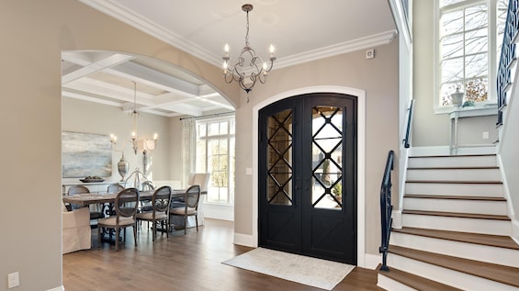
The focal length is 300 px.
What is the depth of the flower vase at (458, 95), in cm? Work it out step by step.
Edge pixels: (459, 86), (455, 107)
Actual span ≈ 37.3 cm
Span in the image = √((459 − 455)² + (107 − 86)²) = 21 px
Distance from the camera = focal length × actual span ÷ span in the image = 300 × 37.3 ÷ 21 = 532.9 cm
